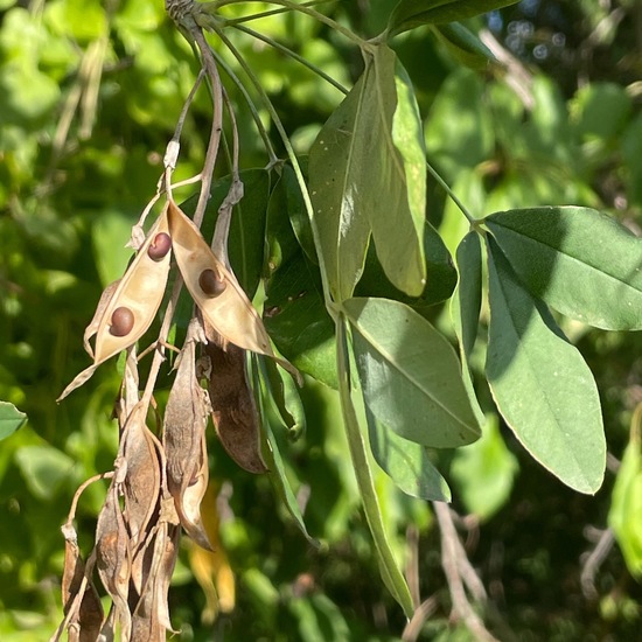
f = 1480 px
### Which one is deeper in the image, the green leaf at 367,479 or the green stem at 292,159?
green stem

### What's the camera's distance to the twisted dried pod at 128,301 in metres?
0.273

### How far apart are the papery pod husk at 187,444 and the green leaf at 367,479 in real space, point to point in metres?
0.034

### At what distance from the camera does the papery pod husk at 187,444 appear in metres?
0.266

